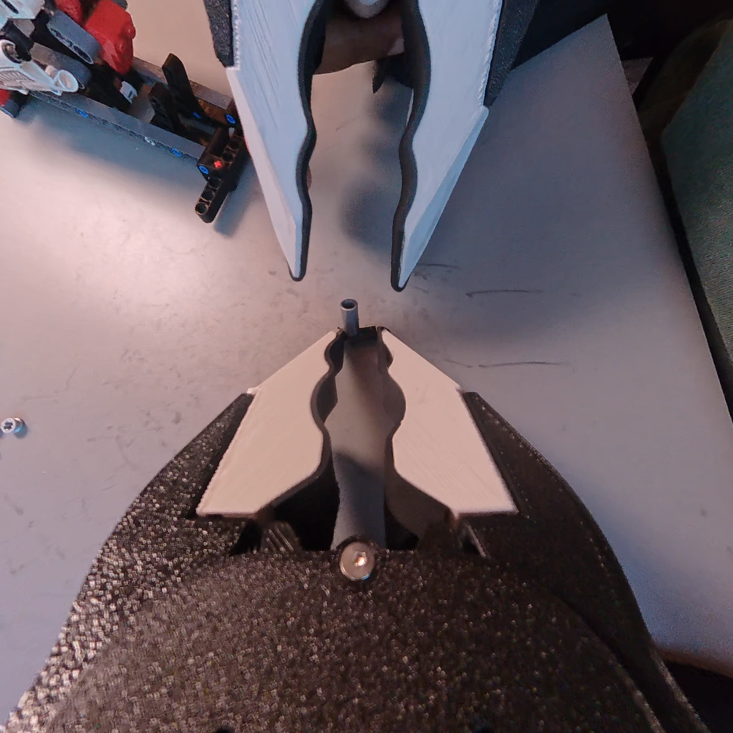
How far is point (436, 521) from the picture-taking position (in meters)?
0.07

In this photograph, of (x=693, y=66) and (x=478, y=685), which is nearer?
(x=478, y=685)

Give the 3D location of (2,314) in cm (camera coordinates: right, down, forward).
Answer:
(-19.9, -2.8, 16.8)

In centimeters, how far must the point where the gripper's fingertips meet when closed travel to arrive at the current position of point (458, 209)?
8.5

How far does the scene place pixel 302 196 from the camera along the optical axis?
107 mm

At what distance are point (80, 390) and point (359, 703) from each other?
19.2cm

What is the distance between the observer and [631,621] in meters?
0.05

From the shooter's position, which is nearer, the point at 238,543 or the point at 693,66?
the point at 238,543

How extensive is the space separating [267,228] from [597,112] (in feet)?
0.63

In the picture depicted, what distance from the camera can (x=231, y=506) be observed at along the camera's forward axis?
0.06 meters

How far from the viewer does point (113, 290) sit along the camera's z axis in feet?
0.55

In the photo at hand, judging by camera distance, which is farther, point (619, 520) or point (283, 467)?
point (619, 520)

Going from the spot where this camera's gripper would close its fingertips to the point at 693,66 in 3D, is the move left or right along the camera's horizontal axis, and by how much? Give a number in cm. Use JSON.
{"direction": "right", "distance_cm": 18.0}

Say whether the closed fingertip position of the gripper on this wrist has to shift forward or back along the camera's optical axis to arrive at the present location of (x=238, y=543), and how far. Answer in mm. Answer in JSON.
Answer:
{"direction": "back", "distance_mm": 95}

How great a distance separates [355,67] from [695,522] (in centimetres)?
29.0

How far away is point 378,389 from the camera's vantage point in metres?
0.15

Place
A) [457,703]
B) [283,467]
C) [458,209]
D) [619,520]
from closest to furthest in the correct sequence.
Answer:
[457,703], [283,467], [619,520], [458,209]

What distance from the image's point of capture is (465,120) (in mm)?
97

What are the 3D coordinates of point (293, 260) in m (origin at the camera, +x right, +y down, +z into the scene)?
(-0.029, -0.042, 0.122)

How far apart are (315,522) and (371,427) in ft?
0.16

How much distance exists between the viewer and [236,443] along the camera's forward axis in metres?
0.08

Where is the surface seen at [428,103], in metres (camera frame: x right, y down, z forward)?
(0.019, -0.081, 0.094)

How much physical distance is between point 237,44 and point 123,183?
5.47 inches

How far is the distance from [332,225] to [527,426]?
142 millimetres

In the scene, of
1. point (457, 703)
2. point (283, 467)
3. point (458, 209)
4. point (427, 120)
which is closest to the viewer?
point (457, 703)

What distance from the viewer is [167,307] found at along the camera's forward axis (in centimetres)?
16.4

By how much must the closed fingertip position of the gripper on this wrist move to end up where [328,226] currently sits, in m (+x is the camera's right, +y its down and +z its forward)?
(-0.021, -0.061, 0.014)
